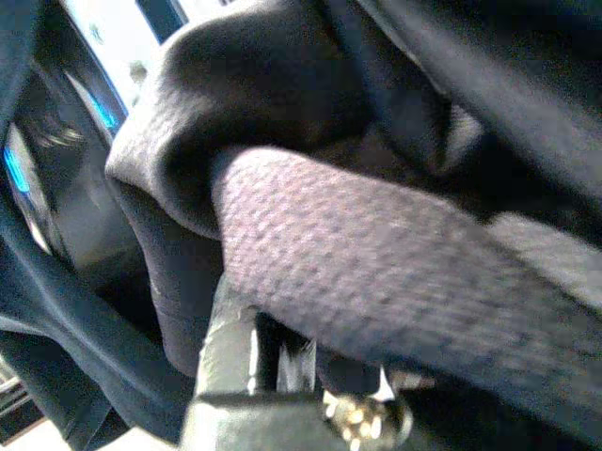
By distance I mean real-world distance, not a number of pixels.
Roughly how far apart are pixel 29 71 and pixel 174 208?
206 millimetres

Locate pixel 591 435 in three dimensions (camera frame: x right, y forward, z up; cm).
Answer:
(3.9, 5.1, -2.9)

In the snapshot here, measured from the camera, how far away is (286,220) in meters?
0.055

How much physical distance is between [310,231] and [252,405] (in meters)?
0.030

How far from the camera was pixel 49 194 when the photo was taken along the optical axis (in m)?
0.231

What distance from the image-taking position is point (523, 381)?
0.053 meters

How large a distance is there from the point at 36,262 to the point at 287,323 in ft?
0.753

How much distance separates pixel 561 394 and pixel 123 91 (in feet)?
0.772

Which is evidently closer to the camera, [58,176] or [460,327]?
[460,327]

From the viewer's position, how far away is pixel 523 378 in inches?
2.09

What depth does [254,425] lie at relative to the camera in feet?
0.185

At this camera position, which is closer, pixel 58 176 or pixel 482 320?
pixel 482 320

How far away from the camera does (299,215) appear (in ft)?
0.180

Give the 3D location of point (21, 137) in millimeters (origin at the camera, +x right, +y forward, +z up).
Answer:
(-162, 218, 47)

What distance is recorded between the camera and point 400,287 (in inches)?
2.24

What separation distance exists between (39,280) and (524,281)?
10.17 inches

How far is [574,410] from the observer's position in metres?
0.050

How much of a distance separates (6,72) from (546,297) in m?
0.259

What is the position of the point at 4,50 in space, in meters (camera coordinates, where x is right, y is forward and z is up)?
(-0.154, 0.197, 0.088)

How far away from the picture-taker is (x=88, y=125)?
0.762ft
